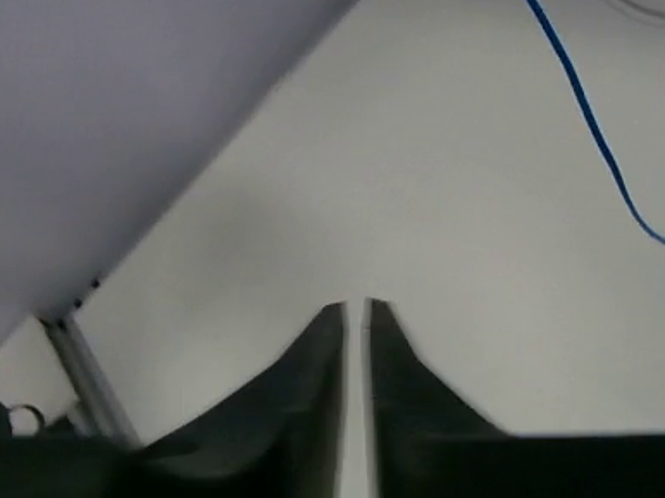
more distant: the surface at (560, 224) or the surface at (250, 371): the surface at (250, 371)
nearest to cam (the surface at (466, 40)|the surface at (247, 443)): the surface at (247, 443)
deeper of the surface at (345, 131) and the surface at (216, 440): the surface at (345, 131)
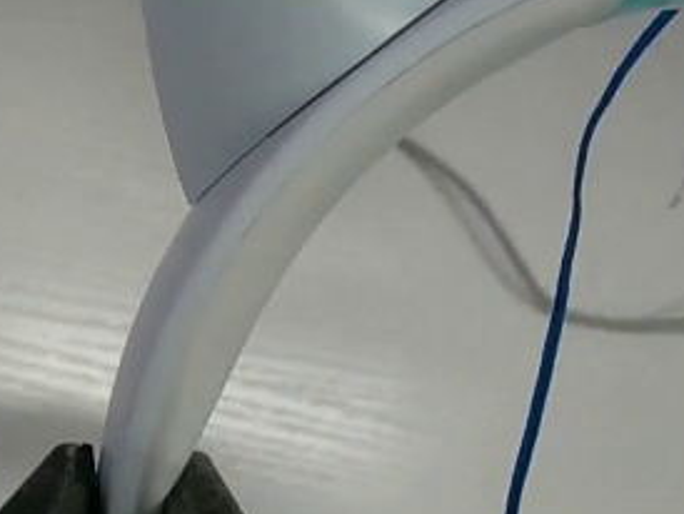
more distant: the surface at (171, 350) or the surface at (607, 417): the surface at (607, 417)
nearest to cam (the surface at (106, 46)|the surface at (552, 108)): the surface at (106, 46)
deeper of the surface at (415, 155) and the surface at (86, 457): the surface at (415, 155)
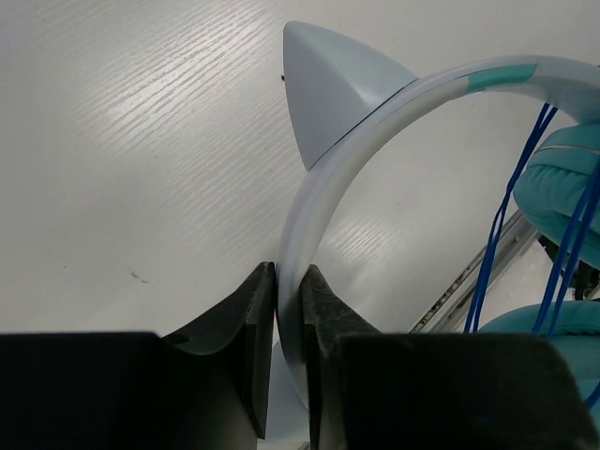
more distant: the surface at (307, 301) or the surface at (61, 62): the surface at (61, 62)
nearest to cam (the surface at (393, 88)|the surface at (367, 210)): the surface at (393, 88)
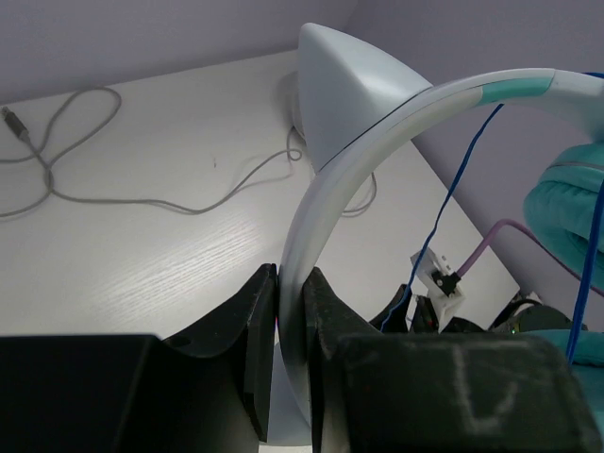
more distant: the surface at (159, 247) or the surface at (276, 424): the surface at (159, 247)
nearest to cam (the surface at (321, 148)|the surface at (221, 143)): the surface at (321, 148)
